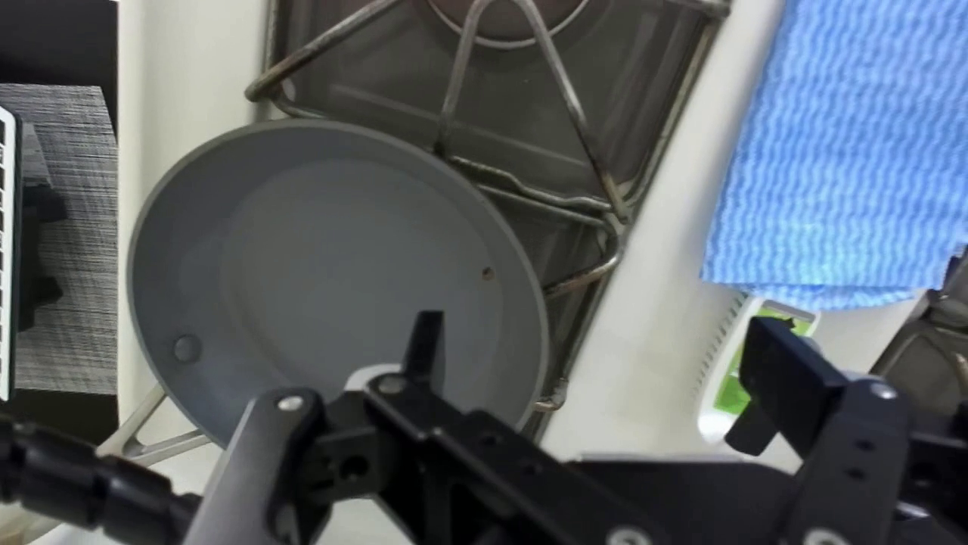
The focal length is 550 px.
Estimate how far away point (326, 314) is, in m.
0.320
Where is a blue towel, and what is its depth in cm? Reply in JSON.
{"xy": [838, 233], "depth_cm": 28.8}
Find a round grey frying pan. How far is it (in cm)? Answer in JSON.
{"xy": [318, 233], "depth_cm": 29.8}
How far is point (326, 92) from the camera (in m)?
0.315
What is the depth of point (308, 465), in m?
0.096
